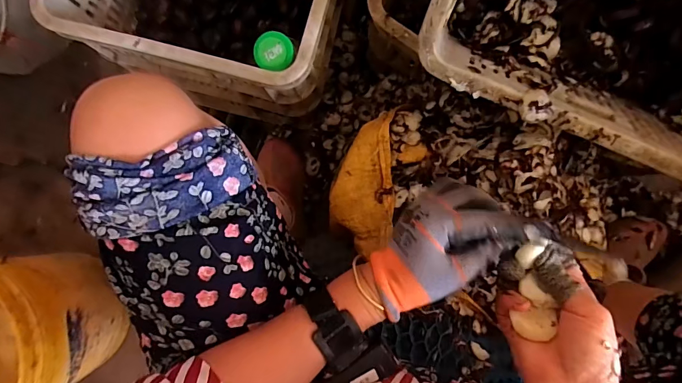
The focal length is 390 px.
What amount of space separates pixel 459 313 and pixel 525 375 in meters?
0.165

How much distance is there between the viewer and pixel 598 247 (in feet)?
1.493

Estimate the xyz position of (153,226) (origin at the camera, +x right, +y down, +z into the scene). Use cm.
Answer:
(-13.0, 2.4, 27.5)

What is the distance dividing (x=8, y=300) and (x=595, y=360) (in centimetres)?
66.8

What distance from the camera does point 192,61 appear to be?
1.573ft

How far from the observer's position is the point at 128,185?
0.263 meters

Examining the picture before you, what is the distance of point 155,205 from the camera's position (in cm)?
27.1

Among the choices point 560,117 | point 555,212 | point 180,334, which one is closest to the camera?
point 180,334

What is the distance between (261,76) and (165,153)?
0.728ft

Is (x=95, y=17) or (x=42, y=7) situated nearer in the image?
(x=42, y=7)

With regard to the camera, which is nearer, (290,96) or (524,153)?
(524,153)

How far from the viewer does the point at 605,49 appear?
49.6cm

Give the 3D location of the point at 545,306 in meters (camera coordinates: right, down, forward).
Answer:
(0.167, 0.094, 0.322)

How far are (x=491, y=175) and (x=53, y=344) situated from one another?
24.68 inches

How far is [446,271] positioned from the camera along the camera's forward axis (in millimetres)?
309

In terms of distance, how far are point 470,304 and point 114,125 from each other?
0.414 metres

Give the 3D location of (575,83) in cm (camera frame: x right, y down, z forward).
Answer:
(28.1, -12.9, 47.1)

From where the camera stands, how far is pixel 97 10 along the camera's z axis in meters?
0.569

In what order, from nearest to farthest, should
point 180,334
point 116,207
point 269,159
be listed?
point 116,207 < point 180,334 < point 269,159

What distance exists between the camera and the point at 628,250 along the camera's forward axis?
66.5cm

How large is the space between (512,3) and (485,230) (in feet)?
1.009

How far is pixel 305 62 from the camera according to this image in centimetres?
47.2

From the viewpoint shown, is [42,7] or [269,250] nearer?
[269,250]
